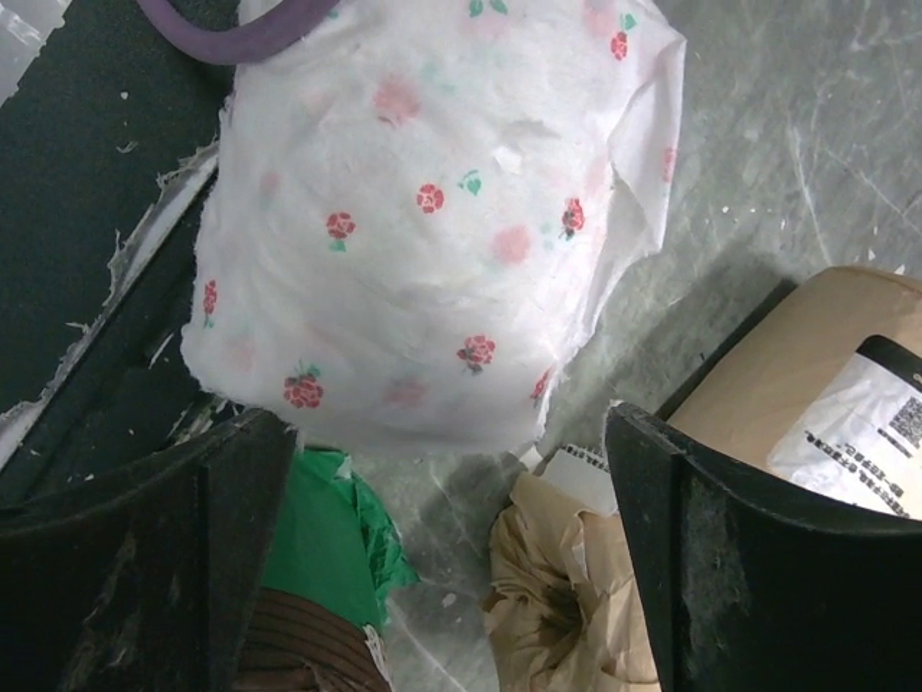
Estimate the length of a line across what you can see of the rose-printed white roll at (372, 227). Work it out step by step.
Actual size ~ 11.9 cm
Endpoints: (200, 227), (664, 227)
Size in pixels = 664 - 200 = 464 px
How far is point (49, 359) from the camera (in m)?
0.195
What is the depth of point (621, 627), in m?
0.200
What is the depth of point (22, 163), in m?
0.176
